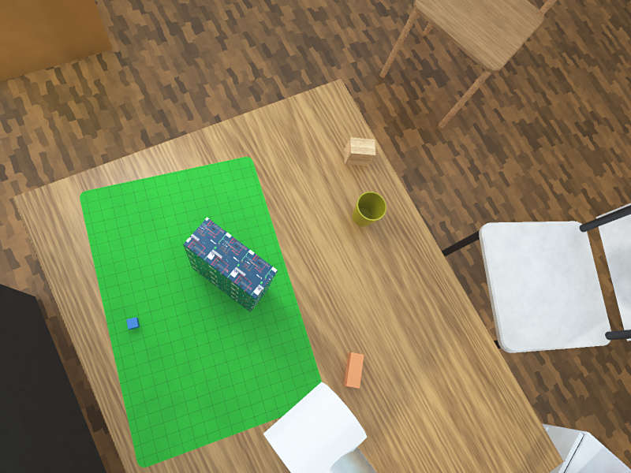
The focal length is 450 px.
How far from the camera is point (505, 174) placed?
2.175 m

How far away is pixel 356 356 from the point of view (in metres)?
0.998

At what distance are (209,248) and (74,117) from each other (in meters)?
1.417

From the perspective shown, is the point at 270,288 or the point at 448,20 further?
the point at 448,20

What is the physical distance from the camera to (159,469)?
890mm

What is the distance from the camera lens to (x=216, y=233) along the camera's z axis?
32.58 inches

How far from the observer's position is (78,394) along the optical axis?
62.40 inches

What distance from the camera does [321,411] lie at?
0.506 m

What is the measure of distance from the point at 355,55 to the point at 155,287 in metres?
1.674

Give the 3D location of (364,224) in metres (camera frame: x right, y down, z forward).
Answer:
(0.119, -0.030, 1.083)

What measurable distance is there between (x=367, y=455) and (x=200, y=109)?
1567mm

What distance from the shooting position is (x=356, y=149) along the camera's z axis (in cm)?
109.7

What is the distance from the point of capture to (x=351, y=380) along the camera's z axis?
982 millimetres

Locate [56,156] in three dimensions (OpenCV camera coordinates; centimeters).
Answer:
(-104.2, -32.2, 180.2)

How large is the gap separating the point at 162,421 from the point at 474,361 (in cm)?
71.3

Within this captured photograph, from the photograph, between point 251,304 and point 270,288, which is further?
point 270,288
